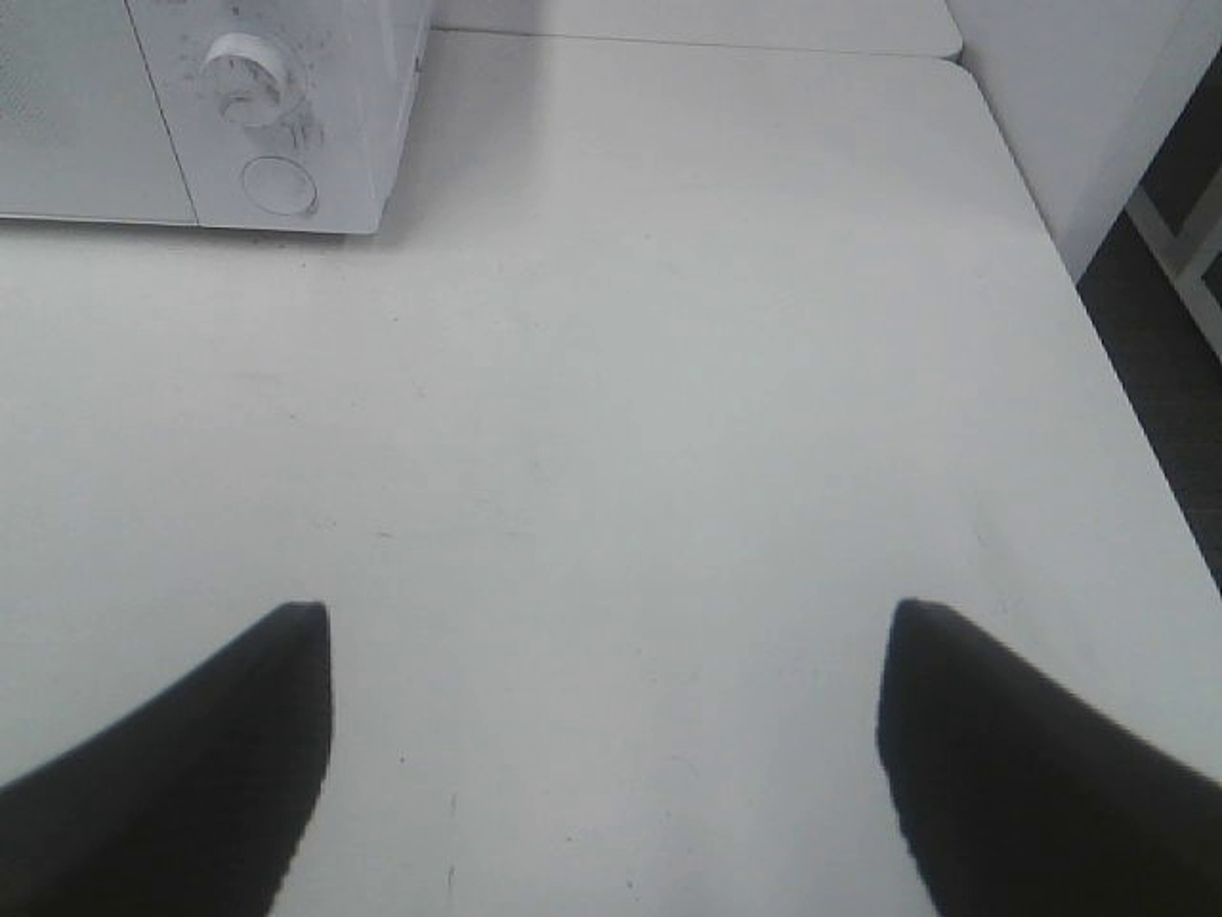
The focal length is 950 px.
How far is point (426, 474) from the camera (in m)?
0.433
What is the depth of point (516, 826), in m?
0.341
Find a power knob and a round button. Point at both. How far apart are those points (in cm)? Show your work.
Power knob: at (252, 81), depth: about 41.9 cm
Round button: at (277, 182), depth: about 48.1 cm
Difference across the image: about 3.0 cm
Depth difference = 48.1 - 41.9 = 6.2 cm
Straight-line distance = sqrt(difference across the image^2 + depth difference^2) = sqrt(3.0^2 + 6.2^2) = 6.9 cm
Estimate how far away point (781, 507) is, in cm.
43.5
